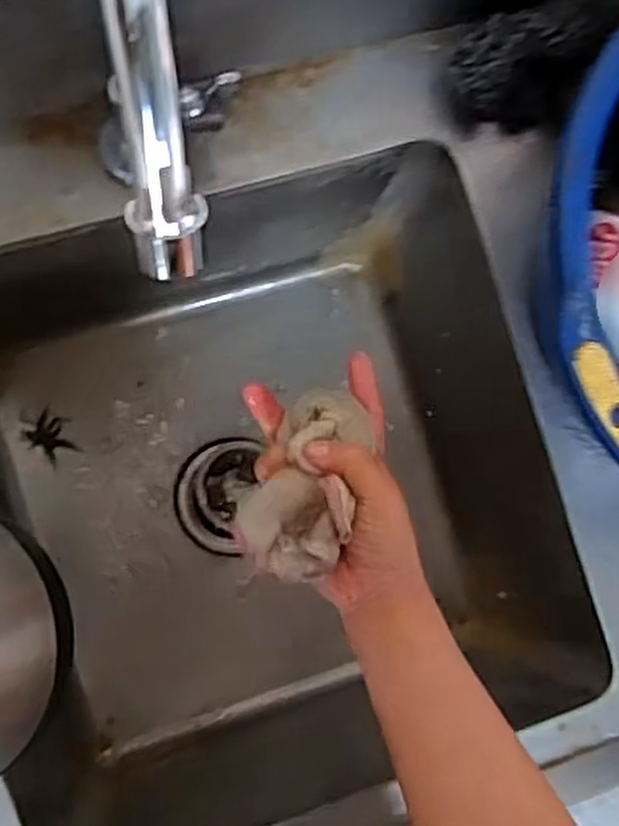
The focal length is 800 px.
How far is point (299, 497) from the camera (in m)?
0.436
